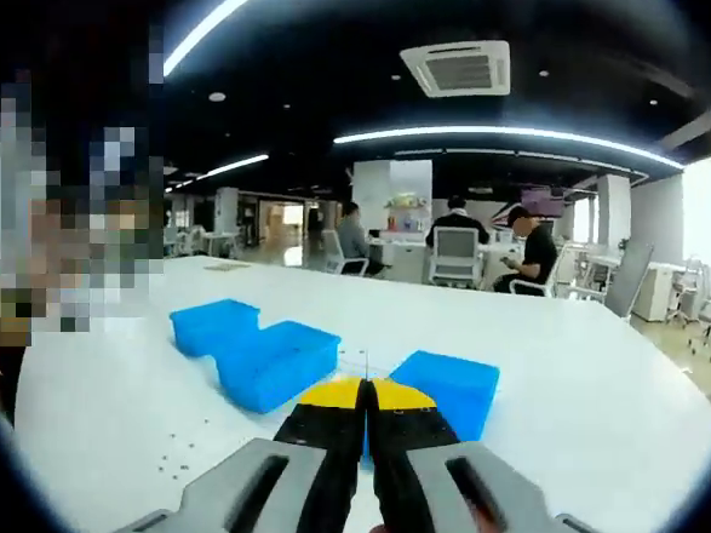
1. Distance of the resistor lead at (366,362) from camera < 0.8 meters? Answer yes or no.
Yes
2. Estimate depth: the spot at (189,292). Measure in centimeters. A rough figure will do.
It's 76 centimeters away.
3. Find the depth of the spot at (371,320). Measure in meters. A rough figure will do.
I'd estimate 0.62 meters.
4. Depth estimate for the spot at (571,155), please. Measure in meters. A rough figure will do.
Looks like 3.05 meters.
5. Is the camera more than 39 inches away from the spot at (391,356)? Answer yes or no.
No
